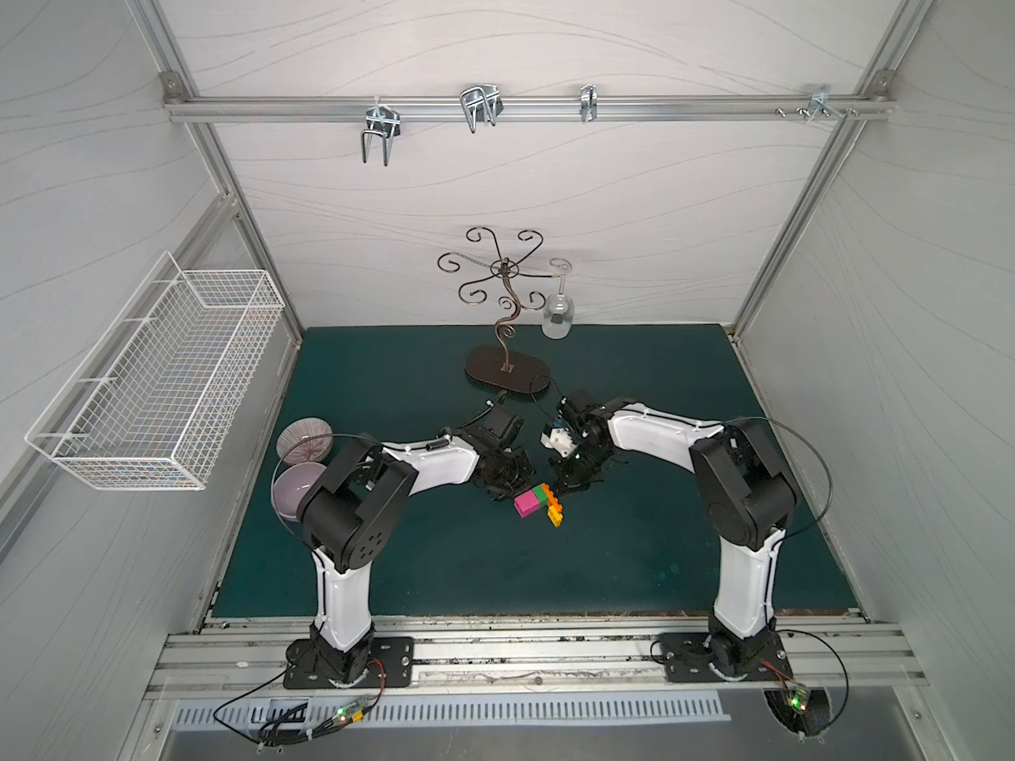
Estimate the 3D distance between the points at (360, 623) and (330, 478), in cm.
24.7
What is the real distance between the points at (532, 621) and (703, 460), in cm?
47.4
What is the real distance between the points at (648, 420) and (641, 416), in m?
0.020
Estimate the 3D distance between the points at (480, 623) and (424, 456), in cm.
40.6
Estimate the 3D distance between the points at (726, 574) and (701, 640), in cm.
22.5
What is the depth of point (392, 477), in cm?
51.3
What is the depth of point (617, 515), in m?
0.898
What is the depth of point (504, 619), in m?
0.821
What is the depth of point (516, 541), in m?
0.909
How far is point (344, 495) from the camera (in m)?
0.525
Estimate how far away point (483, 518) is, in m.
0.920
